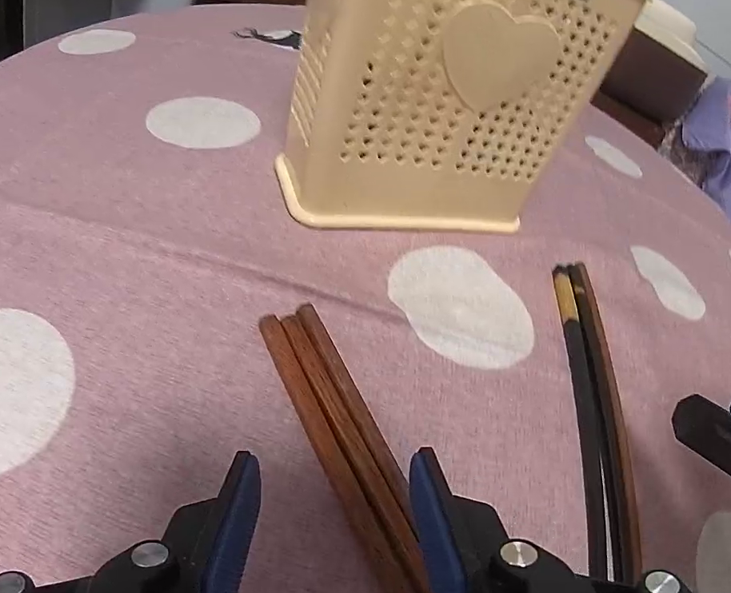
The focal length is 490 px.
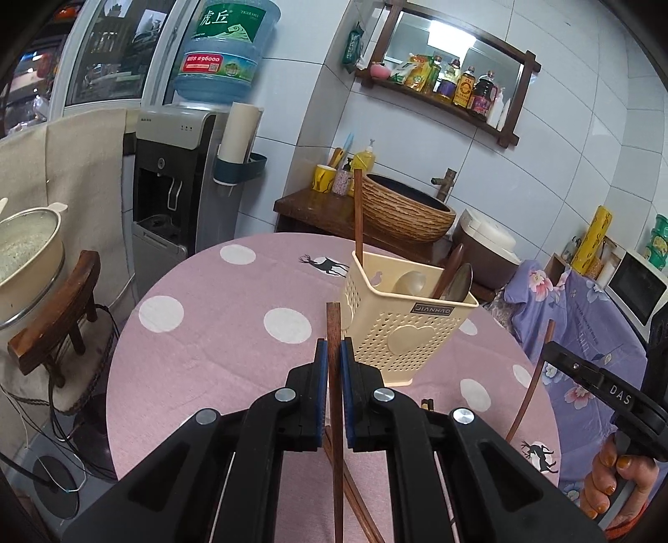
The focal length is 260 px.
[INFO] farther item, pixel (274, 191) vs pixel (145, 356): Pixel (274, 191).
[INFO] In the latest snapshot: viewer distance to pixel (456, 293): 281 mm.
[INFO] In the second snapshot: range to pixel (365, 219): 841 mm.
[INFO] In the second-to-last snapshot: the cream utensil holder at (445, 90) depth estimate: 190 mm.
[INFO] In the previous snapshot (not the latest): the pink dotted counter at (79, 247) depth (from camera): 179 mm.
